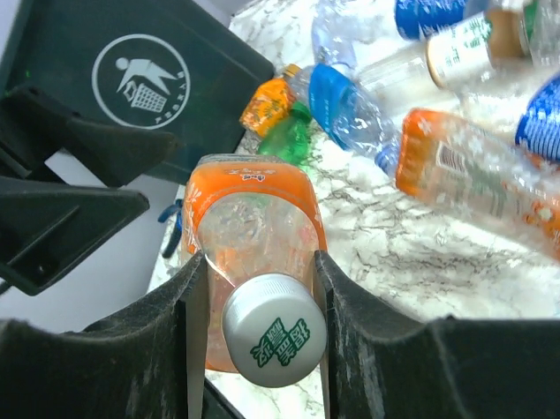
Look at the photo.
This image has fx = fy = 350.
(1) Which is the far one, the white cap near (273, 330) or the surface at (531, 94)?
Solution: The surface at (531, 94), I'd say.
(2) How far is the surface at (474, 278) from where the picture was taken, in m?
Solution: The camera is 0.284 meters from the surface at (474, 278).
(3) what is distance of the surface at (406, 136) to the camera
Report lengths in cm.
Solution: 31.1 centimeters.
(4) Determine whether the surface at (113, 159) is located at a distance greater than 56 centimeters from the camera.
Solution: No.
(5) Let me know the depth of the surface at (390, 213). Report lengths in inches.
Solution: It's roughly 14.2 inches from the lens.
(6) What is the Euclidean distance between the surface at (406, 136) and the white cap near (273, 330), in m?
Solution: I get 0.264 meters.
